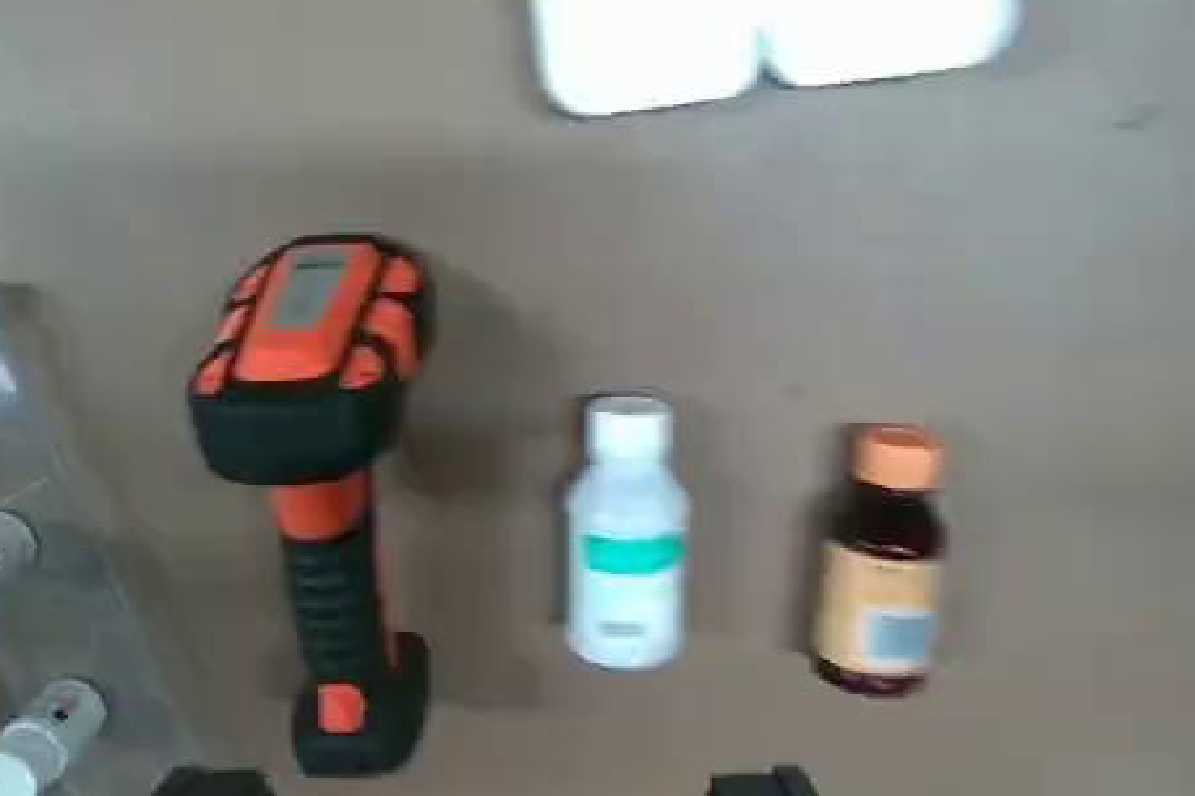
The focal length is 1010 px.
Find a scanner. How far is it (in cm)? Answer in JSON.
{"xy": [322, 361], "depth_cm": 32.0}
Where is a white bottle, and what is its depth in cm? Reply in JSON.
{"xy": [627, 572], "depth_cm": 37.6}
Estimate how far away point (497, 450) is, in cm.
40.8
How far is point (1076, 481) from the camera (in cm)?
39.6
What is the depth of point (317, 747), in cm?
36.9
